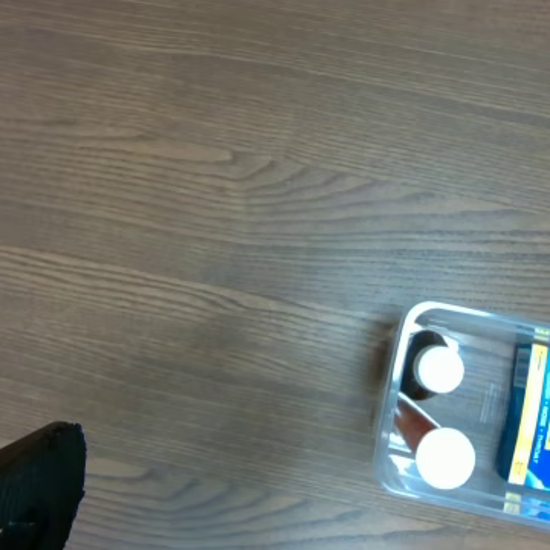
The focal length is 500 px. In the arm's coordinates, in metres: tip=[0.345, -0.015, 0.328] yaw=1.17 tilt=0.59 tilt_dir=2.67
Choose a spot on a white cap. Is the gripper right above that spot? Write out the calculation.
White cap: at (445, 451)
Going straight down, the gripper lands at: (299, 365)
Gap right in the picture ≈ 0.084 m
Gap up in the picture ≈ -0.042 m
Picture right, in the arm's axes = (cos(yaw), sin(yaw)) = (cos(1.17), sin(1.17)) = (0.390, 0.921)
Picture up, in the arm's axes = (-sin(yaw), cos(yaw)) = (-0.921, 0.390)
Move = gap right × picture right + gap up × picture up = 0.084 × (0.390, 0.921) + (-0.042) × (-0.921, 0.390) = (0.071, 0.061) m
New position = tip + move = (0.345, -0.015) + (0.071, 0.061) = (0.416, 0.046) m
Distance to move = √(0.071² + 0.061²) = 0.094 m
Lined up (within 0.02 m)? 0.094 ≥ 0.02, so no
